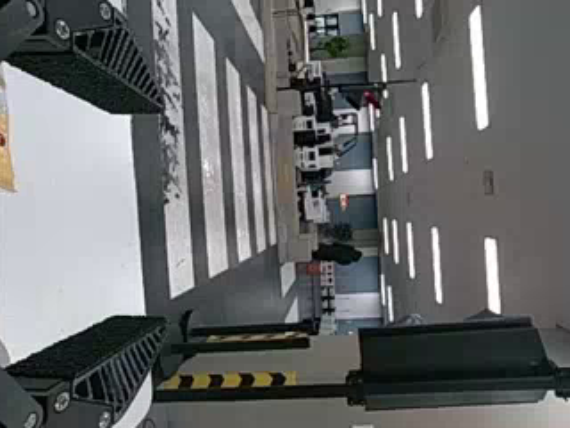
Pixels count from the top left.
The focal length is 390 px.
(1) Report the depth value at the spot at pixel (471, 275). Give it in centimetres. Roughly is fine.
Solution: Estimated at 467 cm.
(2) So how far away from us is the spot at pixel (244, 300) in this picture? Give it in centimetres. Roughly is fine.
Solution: 441 cm or so.
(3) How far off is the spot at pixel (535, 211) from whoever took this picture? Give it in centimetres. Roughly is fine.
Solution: 301 cm or so.
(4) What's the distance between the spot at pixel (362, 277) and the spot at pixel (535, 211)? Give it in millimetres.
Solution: About 10190 mm apart.
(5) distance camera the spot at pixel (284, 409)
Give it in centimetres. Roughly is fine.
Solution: It's roughly 231 cm from the lens.
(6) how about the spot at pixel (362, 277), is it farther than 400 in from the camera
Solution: Yes.
